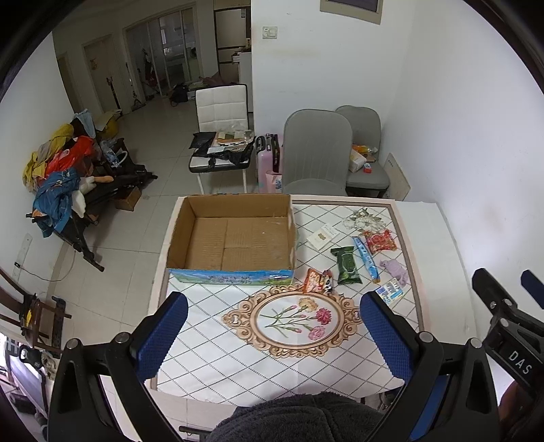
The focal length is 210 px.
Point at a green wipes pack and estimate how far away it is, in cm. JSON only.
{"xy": [346, 265], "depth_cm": 55.6}
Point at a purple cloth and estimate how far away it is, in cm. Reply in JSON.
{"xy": [394, 268], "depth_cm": 59.4}
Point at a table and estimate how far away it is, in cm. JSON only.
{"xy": [211, 343], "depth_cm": 47.3}
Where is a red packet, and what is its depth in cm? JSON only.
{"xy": [380, 240], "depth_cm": 62.3}
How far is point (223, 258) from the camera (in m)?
0.603
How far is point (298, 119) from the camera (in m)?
0.935
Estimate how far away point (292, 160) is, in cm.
108.5
